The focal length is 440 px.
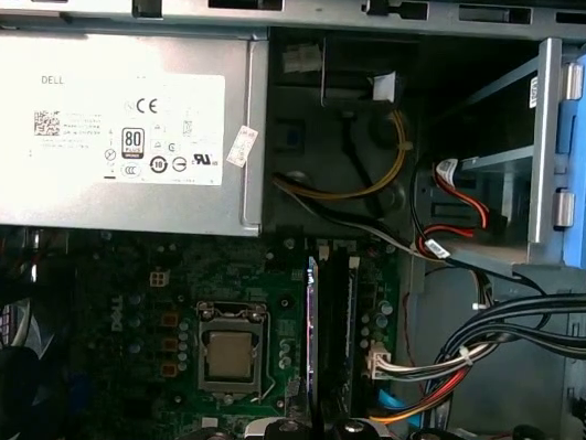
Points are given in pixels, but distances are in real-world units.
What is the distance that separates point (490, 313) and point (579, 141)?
0.131m

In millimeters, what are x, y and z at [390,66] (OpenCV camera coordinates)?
(38, -60, 172)

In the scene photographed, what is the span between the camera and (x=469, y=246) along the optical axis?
234 mm

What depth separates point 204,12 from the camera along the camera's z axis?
15.9 cm

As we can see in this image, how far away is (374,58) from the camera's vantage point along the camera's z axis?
171 millimetres

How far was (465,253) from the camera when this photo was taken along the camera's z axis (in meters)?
0.230

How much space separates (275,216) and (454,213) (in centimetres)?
13.0

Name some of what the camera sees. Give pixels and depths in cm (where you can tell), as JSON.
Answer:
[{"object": "power supply", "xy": [99, 121], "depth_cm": 16.9}, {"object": "ram", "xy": [311, 342]}]

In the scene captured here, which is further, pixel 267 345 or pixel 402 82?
pixel 267 345

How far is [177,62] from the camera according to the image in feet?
0.552

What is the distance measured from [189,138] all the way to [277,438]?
114mm

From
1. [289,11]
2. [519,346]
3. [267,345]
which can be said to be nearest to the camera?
[289,11]

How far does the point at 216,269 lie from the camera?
0.314 meters

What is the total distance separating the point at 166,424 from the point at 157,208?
21.6 centimetres

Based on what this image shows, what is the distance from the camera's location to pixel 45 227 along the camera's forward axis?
17.3cm

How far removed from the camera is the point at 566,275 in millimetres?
276

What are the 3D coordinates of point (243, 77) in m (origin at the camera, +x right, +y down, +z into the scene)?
(-0.019, -0.055, 0.169)

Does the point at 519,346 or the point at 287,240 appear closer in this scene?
the point at 287,240
